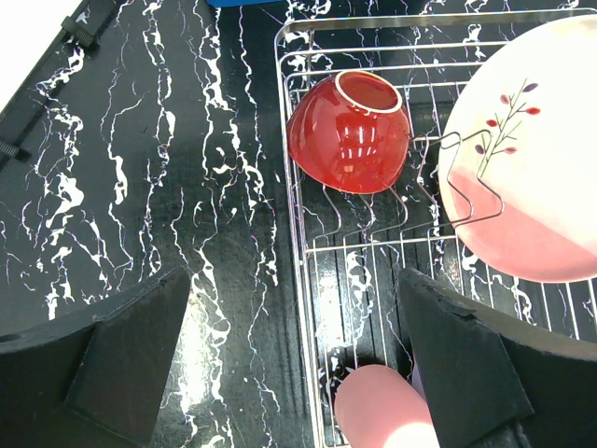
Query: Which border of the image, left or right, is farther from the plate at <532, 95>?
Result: left
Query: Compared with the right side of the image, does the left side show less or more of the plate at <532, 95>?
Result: less
